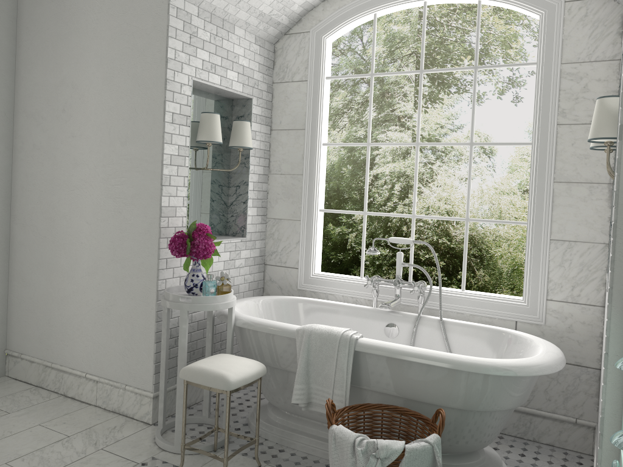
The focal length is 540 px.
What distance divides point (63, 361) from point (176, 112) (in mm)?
1976

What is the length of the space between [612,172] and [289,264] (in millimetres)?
2494

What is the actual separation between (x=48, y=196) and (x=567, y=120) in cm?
360

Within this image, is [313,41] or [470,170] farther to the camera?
[313,41]

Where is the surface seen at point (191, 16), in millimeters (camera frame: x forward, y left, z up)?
(3549, 787, 1283)

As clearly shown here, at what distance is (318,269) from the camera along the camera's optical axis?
4310mm

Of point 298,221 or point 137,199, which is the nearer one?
point 137,199

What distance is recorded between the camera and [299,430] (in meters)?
3.28

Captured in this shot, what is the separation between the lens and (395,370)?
2834 millimetres

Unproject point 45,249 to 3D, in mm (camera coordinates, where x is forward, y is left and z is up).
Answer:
(3955, 1948, -285)

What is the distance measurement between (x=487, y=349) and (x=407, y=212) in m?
5.95

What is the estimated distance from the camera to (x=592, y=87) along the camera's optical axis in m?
3.32

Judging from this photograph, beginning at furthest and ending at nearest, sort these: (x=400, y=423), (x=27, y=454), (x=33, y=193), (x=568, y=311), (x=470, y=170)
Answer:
(x=33, y=193) → (x=470, y=170) → (x=568, y=311) → (x=27, y=454) → (x=400, y=423)

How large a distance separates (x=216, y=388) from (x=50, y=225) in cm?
204

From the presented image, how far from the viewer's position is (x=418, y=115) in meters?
3.87

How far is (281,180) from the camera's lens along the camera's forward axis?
14.4 ft

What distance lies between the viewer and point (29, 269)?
4.05 m

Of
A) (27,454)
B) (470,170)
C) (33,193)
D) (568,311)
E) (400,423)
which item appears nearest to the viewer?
(400,423)

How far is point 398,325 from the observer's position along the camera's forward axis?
11.9ft

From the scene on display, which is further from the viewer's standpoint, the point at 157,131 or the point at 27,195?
the point at 27,195

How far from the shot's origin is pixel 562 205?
3.40 m

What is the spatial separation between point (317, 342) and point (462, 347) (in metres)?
1.04

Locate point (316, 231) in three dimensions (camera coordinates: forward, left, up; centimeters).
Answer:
(425, -4, -16)
